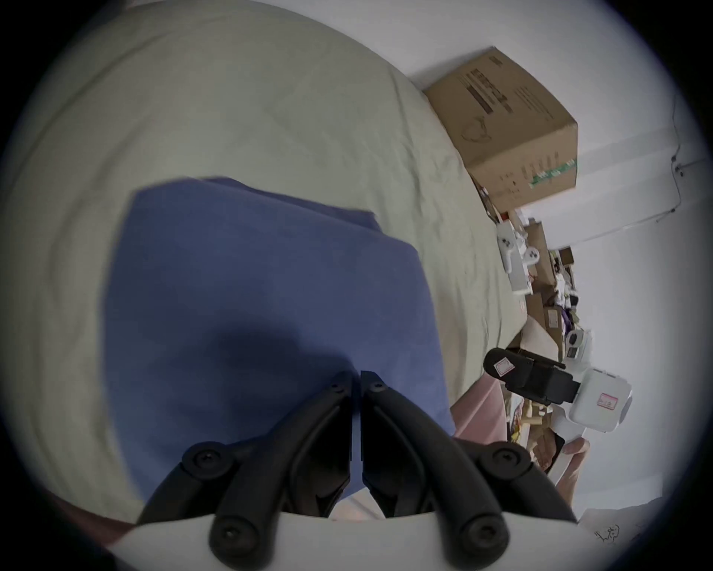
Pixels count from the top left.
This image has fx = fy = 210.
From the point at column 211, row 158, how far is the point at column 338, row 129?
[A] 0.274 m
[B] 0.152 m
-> [B]
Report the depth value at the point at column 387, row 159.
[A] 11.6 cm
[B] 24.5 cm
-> [B]
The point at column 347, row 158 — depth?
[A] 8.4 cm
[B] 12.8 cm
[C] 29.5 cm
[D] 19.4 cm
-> [D]
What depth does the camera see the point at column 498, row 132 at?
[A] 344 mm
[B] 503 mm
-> [B]
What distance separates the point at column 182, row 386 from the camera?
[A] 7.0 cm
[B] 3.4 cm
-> [A]
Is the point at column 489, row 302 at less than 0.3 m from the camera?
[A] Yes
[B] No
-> [B]
